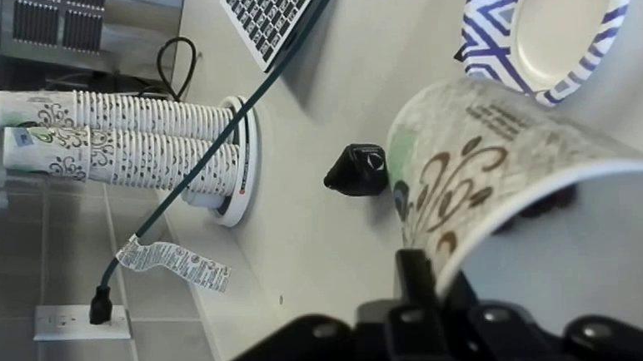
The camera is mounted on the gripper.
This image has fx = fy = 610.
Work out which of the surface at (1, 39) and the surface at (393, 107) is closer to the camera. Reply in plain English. That would be the surface at (393, 107).
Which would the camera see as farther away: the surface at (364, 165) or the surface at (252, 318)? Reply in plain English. The surface at (252, 318) lies farther out.
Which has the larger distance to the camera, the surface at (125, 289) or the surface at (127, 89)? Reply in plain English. The surface at (127, 89) is farther.
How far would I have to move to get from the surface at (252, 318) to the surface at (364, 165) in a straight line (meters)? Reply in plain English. Close to 0.375 meters.
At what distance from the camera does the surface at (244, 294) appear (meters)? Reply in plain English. 0.957 meters, roughly.
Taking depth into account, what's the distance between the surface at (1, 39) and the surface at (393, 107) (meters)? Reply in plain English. Estimated: 1.651 meters.
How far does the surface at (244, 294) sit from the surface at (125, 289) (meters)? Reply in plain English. Straight line: 0.181 meters.
